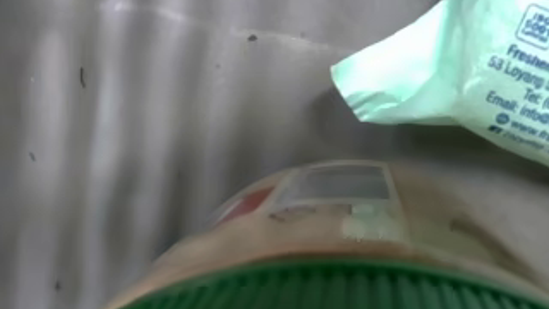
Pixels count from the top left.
- the point at x=47, y=102 z-depth: 11 cm
- depth of the point at x=378, y=31: 10 cm
- point-to-point distance the point at x=180, y=163–the point at x=295, y=162: 2 cm
- lens-to-point at x=180, y=163 distance: 11 cm
